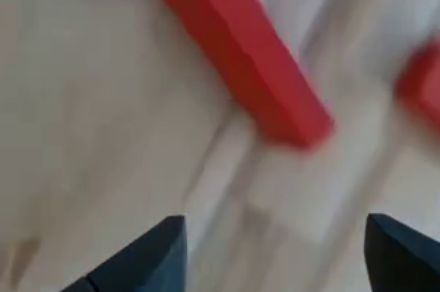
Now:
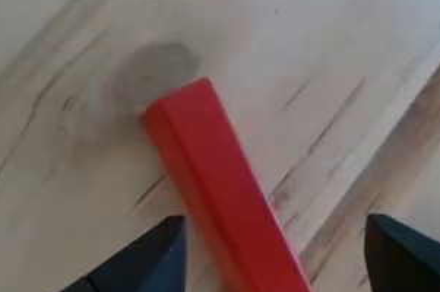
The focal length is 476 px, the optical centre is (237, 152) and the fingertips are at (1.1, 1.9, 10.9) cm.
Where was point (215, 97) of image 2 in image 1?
out of view
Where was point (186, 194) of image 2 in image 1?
[190, 20]
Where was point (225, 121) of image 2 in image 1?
out of view
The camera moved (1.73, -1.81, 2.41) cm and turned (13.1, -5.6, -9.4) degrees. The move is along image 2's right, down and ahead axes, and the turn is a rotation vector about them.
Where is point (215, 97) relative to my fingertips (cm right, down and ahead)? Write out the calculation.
Match in image 1: out of view, so can't triangulate
Depth ≈ 11.4 cm
Right of the camera = (x − centre x) × depth ÷ focal length = (215 − 237) × 11.4 ÷ 476 = -0.5 cm
Down from the camera = (y − centre y) × depth ÷ focal length = (97 − 152) × 11.4 ÷ 476 = -1.3 cm
Offset = (right, down, depth) − fingertips = (-0.5, -1.3, 11.4) − (1.1, 1.9, 10.9) = (-1.6, -3.2, 0.5) cm
Between the fingers? no
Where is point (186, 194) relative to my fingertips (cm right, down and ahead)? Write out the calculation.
Match in image 1: (190, 20)
Lens distortion: small
Corrected for the turn = (190, 20) rotated by (-13.1, 5.6, 9.4) degrees = (250, 130)
Shift in x = 250 − 186 = 64 px
Pixels from centre = 250 − 237 = 13 px
Depth = (focal length × move right − pixels from centre × move ahead) ÷ shift = (476 × 1.73 − 13 × 2.41) ÷ 64 = (823.48 − 31.33) ÷ 64 = 792.15 ÷ 64 = 12.4 cm
Right of the camera = (x − centre x) × depth ÷ focal length = (186 − 237) × 12.4 ÷ 476 = -1.3 cm
Down from the camera = (y − centre y) × depth ÷ focal length = (194 − 152) × 12.4 ÷ 476 = 1.1 cm
Offset = (right, down, depth) − fingertips = (-1.3, 1.1, 12.4) − (1.1, 1.9, 10.9) = (-2.4, -0.8, 1.5) cm
Between the fingers? no
